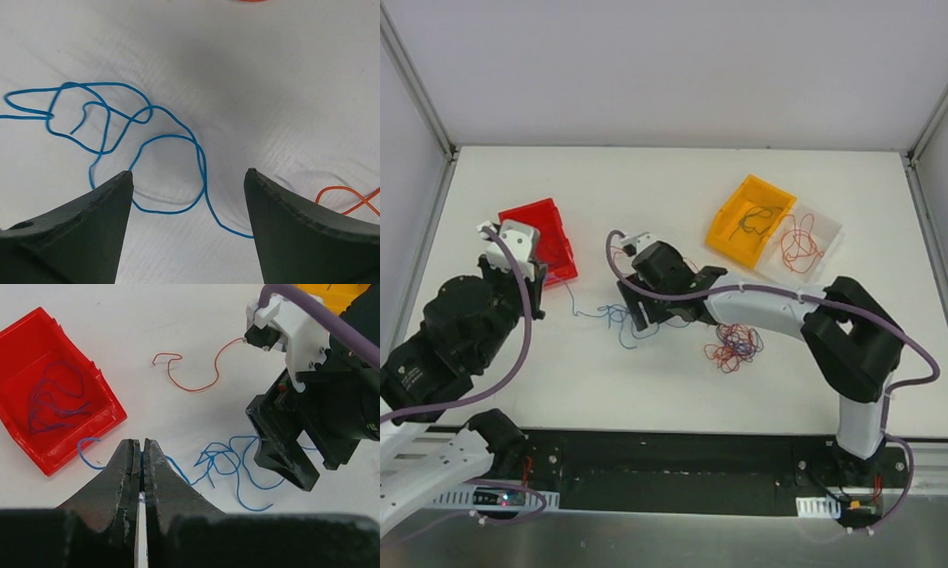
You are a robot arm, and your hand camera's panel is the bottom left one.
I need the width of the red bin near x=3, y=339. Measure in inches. 4.8
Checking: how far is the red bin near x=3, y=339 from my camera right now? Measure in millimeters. 452
